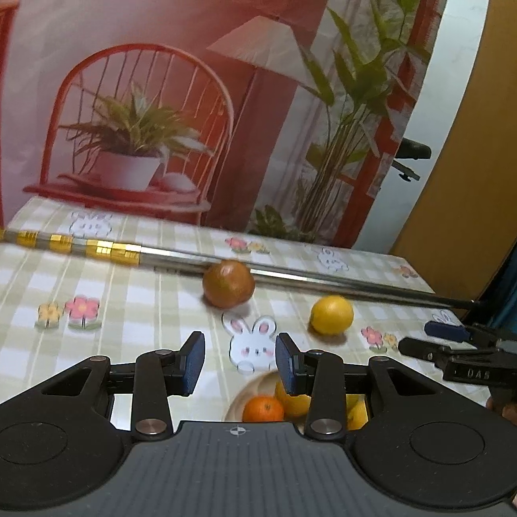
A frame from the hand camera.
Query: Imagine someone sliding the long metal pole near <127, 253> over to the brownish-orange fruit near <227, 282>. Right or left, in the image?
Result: right
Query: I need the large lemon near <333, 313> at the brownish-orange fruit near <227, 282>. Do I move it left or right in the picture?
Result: left
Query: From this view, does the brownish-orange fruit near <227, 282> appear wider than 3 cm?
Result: yes
